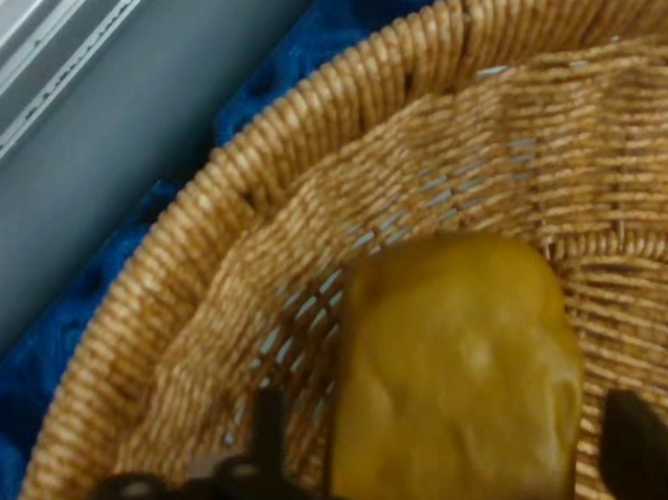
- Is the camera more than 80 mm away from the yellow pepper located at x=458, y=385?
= yes
